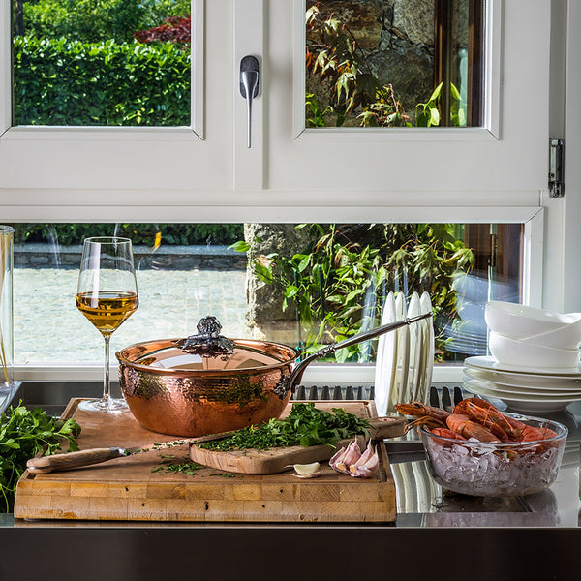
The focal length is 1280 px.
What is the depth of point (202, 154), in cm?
203.9
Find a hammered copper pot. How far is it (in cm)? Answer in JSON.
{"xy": [215, 380], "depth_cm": 159.3}
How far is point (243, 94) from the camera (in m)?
2.006
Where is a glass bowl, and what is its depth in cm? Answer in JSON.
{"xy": [496, 462], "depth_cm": 149.4}
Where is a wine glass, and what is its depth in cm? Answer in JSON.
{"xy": [106, 299], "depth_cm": 178.0}
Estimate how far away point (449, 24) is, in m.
2.046
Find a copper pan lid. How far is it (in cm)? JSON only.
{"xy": [205, 353], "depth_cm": 170.9}
